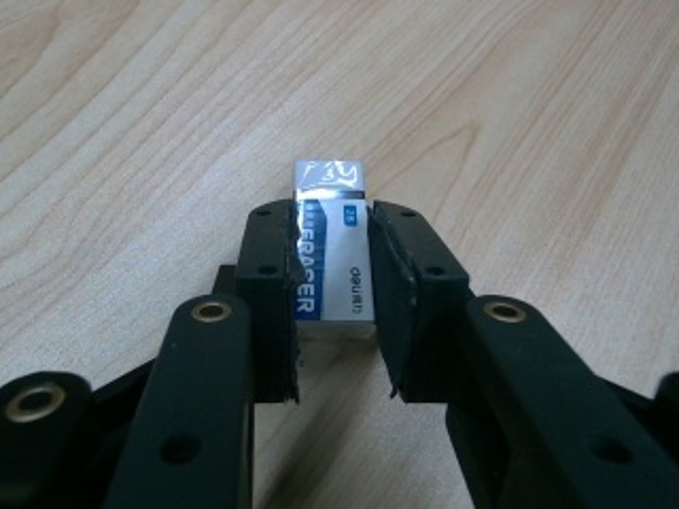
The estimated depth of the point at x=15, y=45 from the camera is 131 mm.
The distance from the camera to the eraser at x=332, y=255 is 92 mm.
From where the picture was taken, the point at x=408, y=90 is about 146 mm away.
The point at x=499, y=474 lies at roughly 64 mm from the camera.
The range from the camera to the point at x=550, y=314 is 117 mm.
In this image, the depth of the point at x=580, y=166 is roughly 141 mm.
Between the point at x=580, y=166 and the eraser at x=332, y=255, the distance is 91 mm.
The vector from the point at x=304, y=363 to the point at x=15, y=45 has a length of 131 mm.
